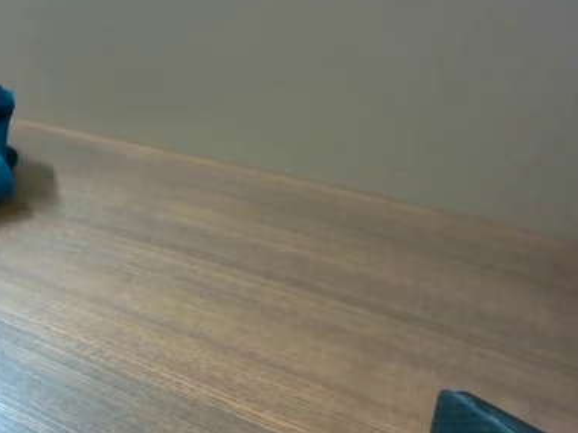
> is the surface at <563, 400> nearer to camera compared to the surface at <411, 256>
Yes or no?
Yes.
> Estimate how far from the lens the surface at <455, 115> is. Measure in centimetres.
About 57.2 cm.
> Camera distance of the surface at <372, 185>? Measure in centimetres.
About 63.0 cm.
